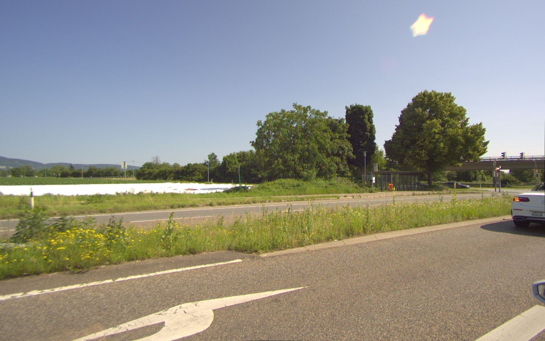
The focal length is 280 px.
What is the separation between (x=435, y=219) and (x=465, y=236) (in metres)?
1.62

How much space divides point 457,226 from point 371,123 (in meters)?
37.0

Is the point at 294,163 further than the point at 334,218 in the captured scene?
Yes

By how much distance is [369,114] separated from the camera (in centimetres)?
4328

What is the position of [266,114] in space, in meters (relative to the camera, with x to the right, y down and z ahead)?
(-0.93, -6.63, 33.19)

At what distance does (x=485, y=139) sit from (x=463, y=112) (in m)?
4.84

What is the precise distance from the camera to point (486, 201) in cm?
1186

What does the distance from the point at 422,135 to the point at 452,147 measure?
161 inches

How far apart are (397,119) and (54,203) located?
4619cm

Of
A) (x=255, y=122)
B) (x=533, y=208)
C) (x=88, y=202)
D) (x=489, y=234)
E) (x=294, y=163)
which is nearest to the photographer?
(x=489, y=234)

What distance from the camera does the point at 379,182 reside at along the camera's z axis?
123 ft

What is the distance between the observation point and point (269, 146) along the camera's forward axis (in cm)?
3470

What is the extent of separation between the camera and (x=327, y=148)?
121 ft

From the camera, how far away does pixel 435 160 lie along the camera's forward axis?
41763mm

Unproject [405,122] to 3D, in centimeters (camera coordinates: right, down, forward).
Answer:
(1911, -706, 4071)

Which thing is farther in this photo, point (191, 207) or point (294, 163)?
point (294, 163)

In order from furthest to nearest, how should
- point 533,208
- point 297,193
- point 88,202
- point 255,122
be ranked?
1. point 255,122
2. point 297,193
3. point 88,202
4. point 533,208

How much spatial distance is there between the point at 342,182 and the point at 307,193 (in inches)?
423

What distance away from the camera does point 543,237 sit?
6.71 meters

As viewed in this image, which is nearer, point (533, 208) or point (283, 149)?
point (533, 208)

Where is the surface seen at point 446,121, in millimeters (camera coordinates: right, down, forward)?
(24352, -6962, 39657)

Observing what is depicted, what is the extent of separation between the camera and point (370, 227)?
7087 millimetres

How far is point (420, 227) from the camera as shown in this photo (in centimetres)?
746
